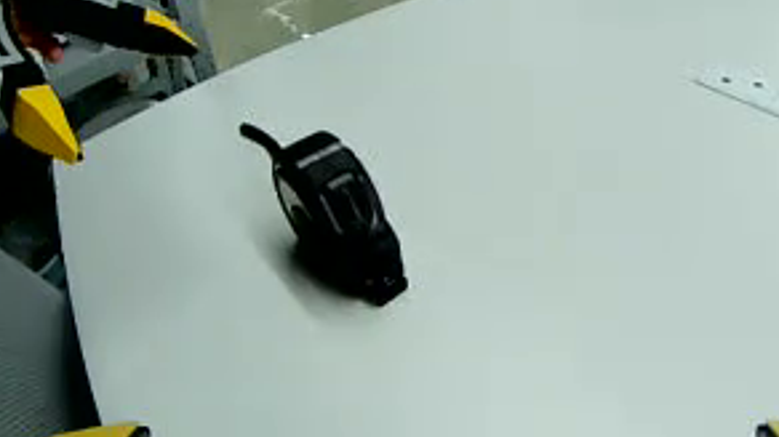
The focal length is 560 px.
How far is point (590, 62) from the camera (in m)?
0.579
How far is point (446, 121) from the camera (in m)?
0.507
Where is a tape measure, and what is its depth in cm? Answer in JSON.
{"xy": [340, 225], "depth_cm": 32.5}
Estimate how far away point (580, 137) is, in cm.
46.7
